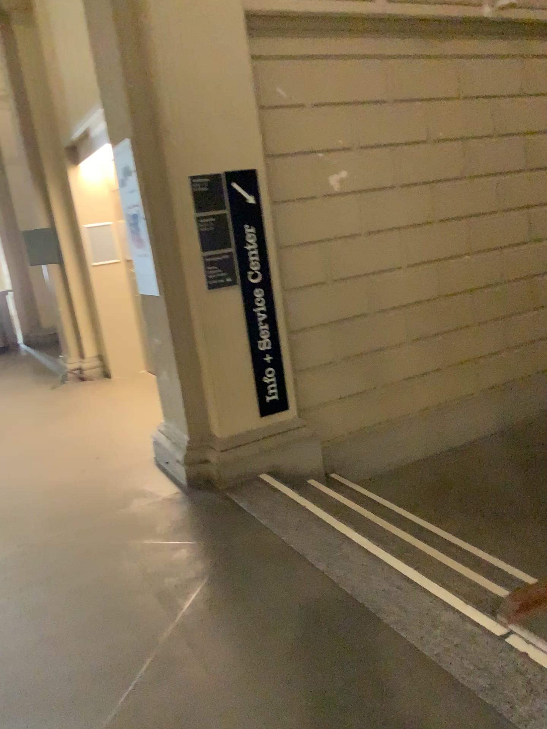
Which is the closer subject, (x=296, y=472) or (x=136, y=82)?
(x=136, y=82)

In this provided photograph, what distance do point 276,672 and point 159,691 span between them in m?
0.40

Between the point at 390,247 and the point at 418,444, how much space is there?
152 centimetres

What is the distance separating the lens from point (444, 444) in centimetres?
472

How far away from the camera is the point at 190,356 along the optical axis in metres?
3.61

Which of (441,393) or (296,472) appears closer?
(296,472)

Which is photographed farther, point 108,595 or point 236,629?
point 108,595

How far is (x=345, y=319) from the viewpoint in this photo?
4.22m

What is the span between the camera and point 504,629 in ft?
6.88

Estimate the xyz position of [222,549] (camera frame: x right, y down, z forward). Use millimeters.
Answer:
(-240, 927, 2904)

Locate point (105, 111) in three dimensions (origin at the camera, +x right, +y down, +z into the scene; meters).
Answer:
(-1.03, -1.51, 3.73)

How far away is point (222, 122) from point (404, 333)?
202 centimetres

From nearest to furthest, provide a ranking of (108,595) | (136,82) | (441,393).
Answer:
(108,595)
(136,82)
(441,393)

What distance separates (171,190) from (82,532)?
194 cm

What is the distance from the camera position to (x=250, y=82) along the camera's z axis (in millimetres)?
3633

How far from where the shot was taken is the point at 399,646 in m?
2.09

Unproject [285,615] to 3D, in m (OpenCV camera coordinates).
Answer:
(0.05, 1.00, 2.35)

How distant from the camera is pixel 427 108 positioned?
14.2 feet

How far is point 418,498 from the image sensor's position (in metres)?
3.93

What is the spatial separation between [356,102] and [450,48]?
3.15 ft

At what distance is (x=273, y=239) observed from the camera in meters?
3.87

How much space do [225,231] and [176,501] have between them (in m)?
1.61

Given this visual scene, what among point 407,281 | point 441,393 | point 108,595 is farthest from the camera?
point 441,393
